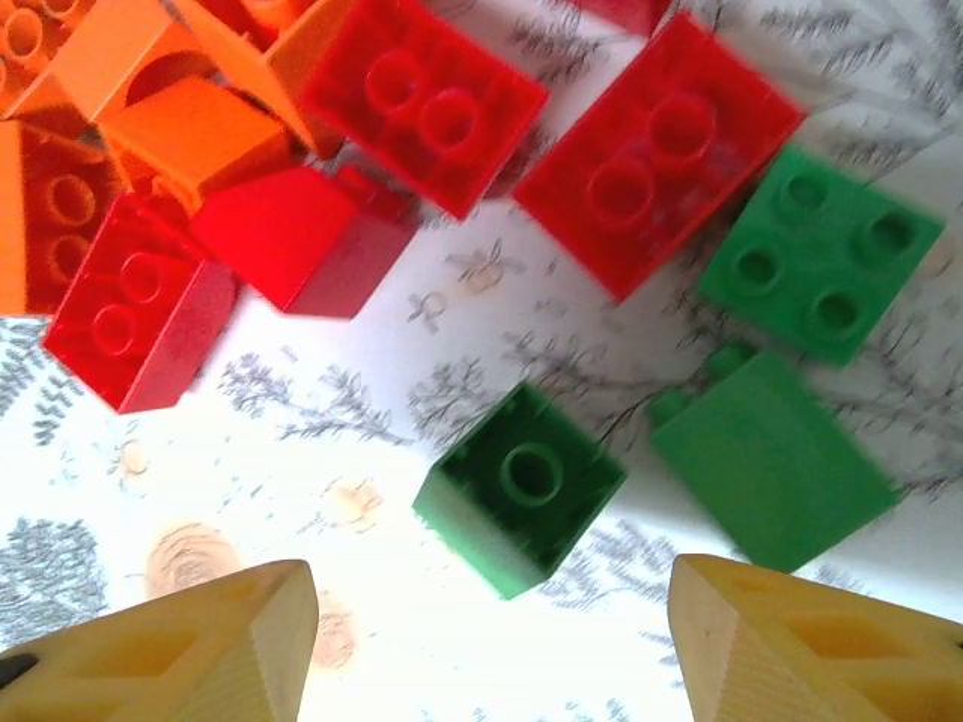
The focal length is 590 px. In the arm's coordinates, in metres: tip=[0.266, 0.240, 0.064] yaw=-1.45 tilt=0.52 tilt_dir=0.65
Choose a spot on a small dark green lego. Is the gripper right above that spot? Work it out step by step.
Small dark green lego: pixel (522, 485)
Spot straight below the gripper: (523, 543)
Error right in the image ~ -0.002 m
Error up in the image ~ 0.009 m
Image right, in the arm's axes = (cos(yaw), sin(yaw)) = (cos(-1.45), sin(-1.45)) = (0.121, -0.993)
Image up, in the arm's axes = (-sin(yaw), cos(yaw)) = (0.993, 0.121)
Move = error right * image right + error up * image up = -0.002 * (0.121, -0.993) + 0.009 * (0.993, 0.121) = (0.009, 0.003) m
Target = tip + move = (0.266, 0.240) + (0.009, 0.003) = (0.275, 0.243) m
Length of the move = sqrt(0.009**2 + 0.003**2) = 0.009 m
Lined up (within 0.02 m)? 0.009 < 0.02, so yes
